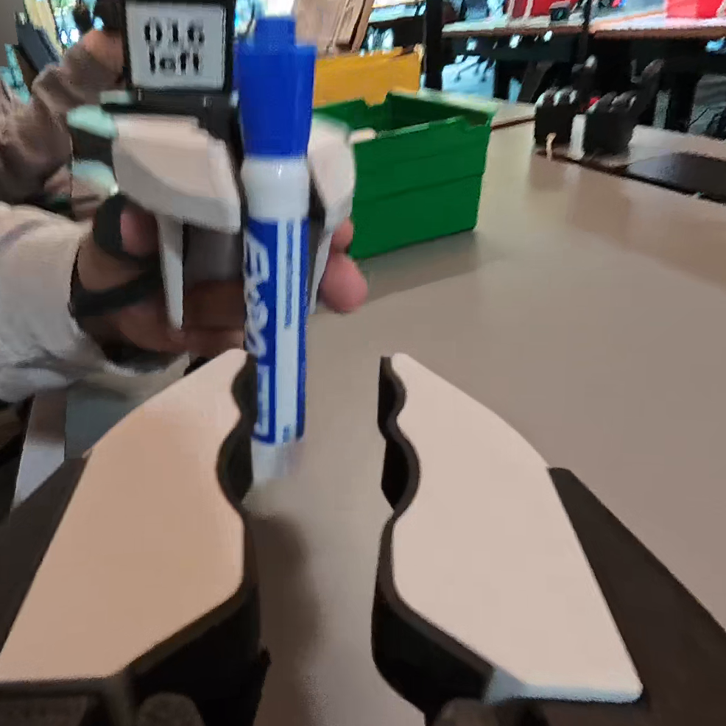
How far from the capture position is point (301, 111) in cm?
13.4

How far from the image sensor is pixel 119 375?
40.1cm

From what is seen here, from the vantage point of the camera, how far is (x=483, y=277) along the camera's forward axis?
1.580 feet

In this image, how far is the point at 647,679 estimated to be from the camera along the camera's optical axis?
0.07 metres

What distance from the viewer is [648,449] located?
295 mm

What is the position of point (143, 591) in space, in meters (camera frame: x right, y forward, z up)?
(-0.027, 0.070, -0.029)

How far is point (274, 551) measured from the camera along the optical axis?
0.26 m

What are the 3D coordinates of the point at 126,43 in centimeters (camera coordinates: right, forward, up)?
(-9.5, 23.6, 12.6)

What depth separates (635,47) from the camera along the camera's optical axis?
7.025ft

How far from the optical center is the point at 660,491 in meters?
0.27

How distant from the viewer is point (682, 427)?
30.7 centimetres

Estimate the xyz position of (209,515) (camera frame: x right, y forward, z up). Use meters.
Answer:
(-0.022, 0.082, -0.022)
